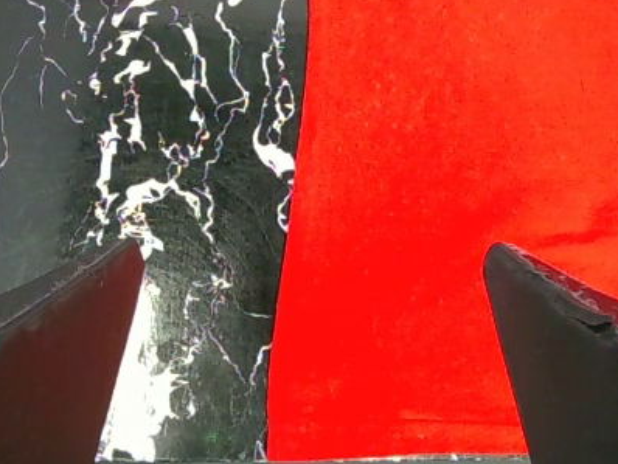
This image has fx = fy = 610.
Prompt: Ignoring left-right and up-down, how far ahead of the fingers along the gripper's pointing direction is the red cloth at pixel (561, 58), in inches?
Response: roughly 10 in

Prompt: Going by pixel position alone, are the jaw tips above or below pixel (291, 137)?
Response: below

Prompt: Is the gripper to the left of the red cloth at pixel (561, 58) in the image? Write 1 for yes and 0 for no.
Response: 1

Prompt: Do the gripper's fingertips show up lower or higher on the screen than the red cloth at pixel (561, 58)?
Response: lower

